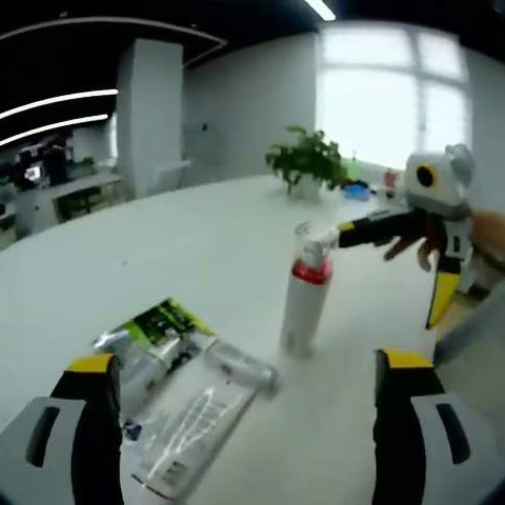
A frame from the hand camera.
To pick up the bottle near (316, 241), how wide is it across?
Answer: The physical width of the bottle near (316, 241) comes out to 4.1 cm.
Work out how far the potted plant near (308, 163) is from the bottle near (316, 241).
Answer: Between the potted plant near (308, 163) and the bottle near (316, 241), the distance is 80.7 cm.
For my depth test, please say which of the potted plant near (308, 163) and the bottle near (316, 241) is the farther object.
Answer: Between the potted plant near (308, 163) and the bottle near (316, 241), the more distant from the lens is the potted plant.
